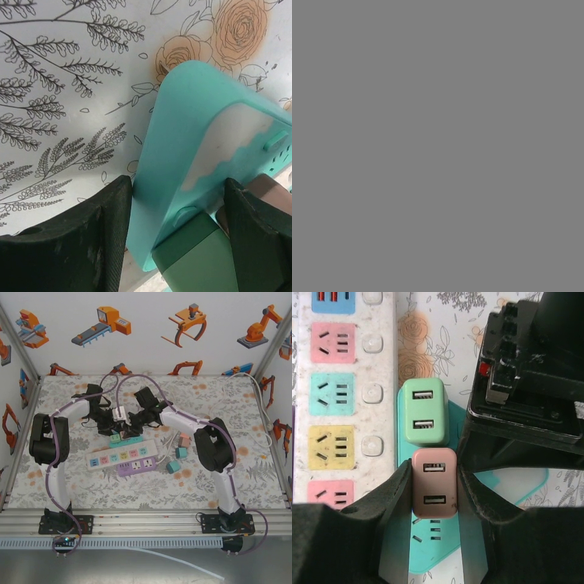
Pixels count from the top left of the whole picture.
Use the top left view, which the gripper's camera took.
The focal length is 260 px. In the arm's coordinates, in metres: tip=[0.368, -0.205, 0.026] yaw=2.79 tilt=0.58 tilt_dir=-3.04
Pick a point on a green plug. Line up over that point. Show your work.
Green plug: at (203, 262)
Spot straight below the gripper: (176, 182)
Error right in the picture ≈ -0.006 m (measured parallel to the ground, though from here the point appears right of the landing spot)
Error up in the picture ≈ -0.021 m
Picture right, in the arm's axes = (cos(yaw), sin(yaw)) = (cos(2.79), sin(2.79)) = (-0.939, 0.344)
Picture up, in the arm's axes = (-sin(yaw), cos(yaw)) = (-0.344, -0.939)
Move = error right × picture right + error up × picture up = -0.006 × (-0.939, 0.344) + (-0.021) × (-0.344, -0.939) = (0.013, 0.018) m
Target = tip + move = (0.368, -0.205) + (0.013, 0.018) = (0.381, -0.187) m
Distance to move = √(0.013² + 0.018²) = 0.022 m
Lined up before moving (within 0.02 m)? 0.022 ≥ 0.02, so no
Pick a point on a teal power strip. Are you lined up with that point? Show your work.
Teal power strip: at (183, 122)
Spot straight below the gripper: (176, 182)
Error right in the picture ≈ -0.007 m (measured parallel to the ground, though from here the point appears right of the landing spot)
Error up in the picture ≈ 0.051 m
Picture right, in the arm's axes = (cos(yaw), sin(yaw)) = (cos(2.79), sin(2.79)) = (-0.939, 0.344)
Picture up, in the arm's axes = (-sin(yaw), cos(yaw)) = (-0.344, -0.939)
Move = error right × picture right + error up × picture up = -0.007 × (-0.939, 0.344) + 0.051 × (-0.344, -0.939) = (-0.011, -0.050) m
Target = tip + move = (0.368, -0.205) + (-0.011, -0.050) = (0.357, -0.255) m
Distance to move = √((-0.011)² + (-0.050)²) = 0.051 m
Lined up (within 0.02 m)? 0.051 ≥ 0.02, so no
